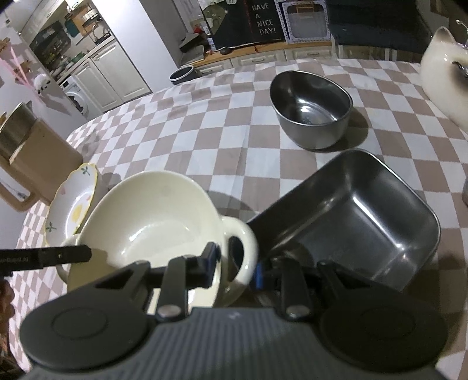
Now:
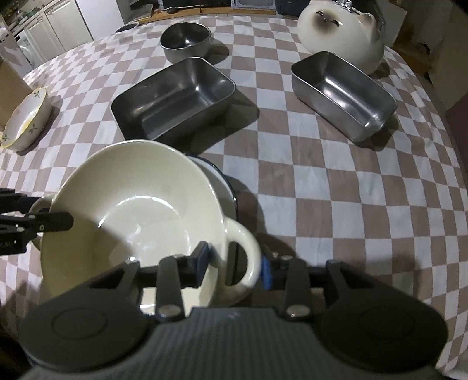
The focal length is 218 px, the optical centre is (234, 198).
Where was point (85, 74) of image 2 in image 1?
[151, 146]
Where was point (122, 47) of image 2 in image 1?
[198, 105]
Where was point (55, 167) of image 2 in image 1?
hidden
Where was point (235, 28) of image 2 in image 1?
[352, 79]
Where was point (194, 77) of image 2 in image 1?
[352, 180]
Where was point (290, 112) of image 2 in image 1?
[463, 230]
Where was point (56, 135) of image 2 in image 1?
hidden
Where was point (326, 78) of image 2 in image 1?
out of view
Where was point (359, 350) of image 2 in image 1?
on the gripper
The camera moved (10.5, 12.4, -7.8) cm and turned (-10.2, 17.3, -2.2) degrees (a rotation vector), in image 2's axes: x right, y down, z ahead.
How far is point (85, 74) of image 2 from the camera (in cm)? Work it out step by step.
Match in image 1: (151, 146)
Lens distortion: too large to triangulate
Depth by eye ~ 32.7 cm
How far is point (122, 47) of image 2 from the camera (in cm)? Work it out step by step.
Match in image 1: (198, 105)
Lens distortion: too large to triangulate
Depth by eye ~ 35.1 cm
